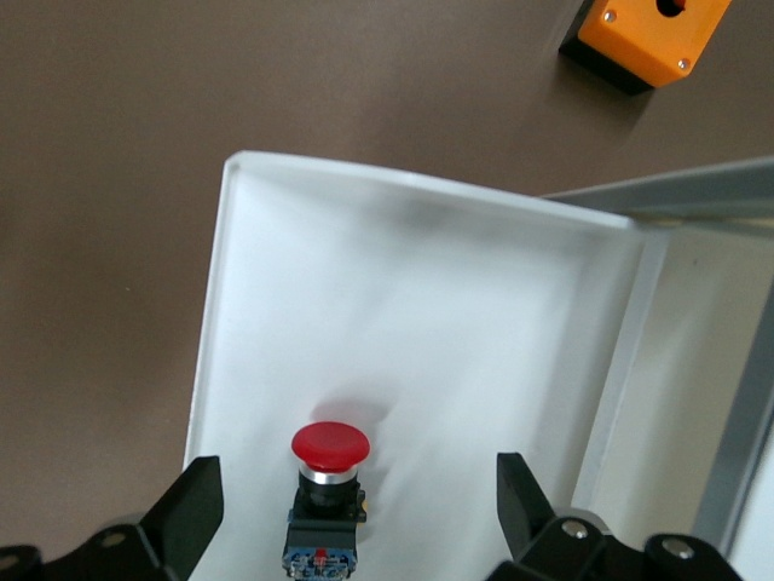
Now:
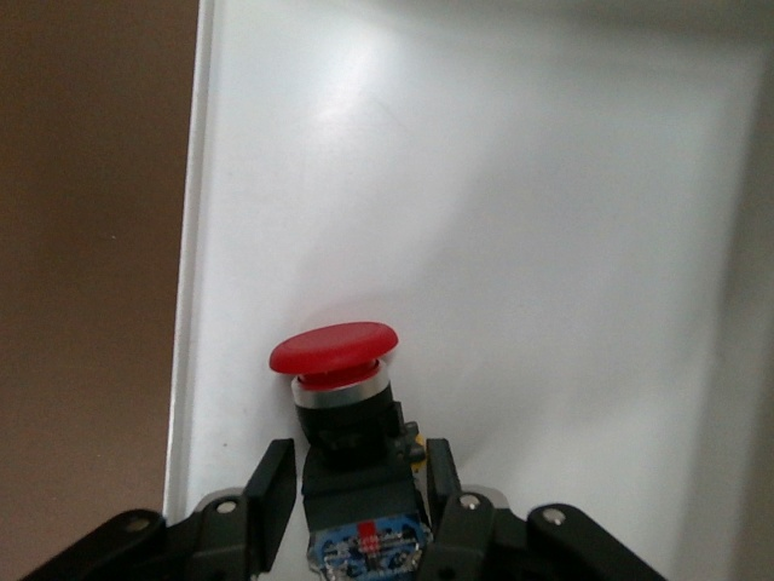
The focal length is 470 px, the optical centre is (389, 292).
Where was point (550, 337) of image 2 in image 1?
[430, 431]
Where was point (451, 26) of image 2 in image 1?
[380, 235]
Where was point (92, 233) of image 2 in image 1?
[110, 285]
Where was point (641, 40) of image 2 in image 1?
[503, 251]
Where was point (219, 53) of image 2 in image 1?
[227, 246]
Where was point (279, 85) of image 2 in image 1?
[265, 267]
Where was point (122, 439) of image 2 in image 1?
[126, 444]
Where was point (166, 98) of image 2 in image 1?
[175, 185]
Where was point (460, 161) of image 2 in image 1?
[379, 320]
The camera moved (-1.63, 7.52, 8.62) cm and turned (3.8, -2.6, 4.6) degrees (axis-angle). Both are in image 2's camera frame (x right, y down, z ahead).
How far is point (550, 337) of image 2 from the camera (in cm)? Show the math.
In image 1: (430, 431)
Lens distortion: small
Without the rotation = (430, 431) rotated by (-3.8, 2.6, -4.6) degrees = (465, 462)
Disparity in y = 462 - 337 = 125 px
Pixels from centre = 462 - 292 = 170 px
Depth = (focal length * move down - pixels from centre * move ahead) / disparity = (470 * 7.52 - 170 * 8.62) / 125 = (3534.4 - 1465.4) / 125 = 2069 / 125 = 16.6 cm
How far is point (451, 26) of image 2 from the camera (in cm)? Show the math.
In image 1: (380, 235)
Lens distortion: small
Without the rotation = (380, 235) rotated by (-3.8, 2.6, -4.6) degrees = (398, 266)
Disparity in y = 266 - 26 = 240 px
Pixels from centre = 266 - 292 = -26 px
Depth = (focal length * move down - pixels from centre * move ahead) / disparity = (470 * 7.52 - (-26) * 8.62) / 240 = (3534.4 - (-224.12)) / 240 = 3758.52 / 240 = 15.7 cm
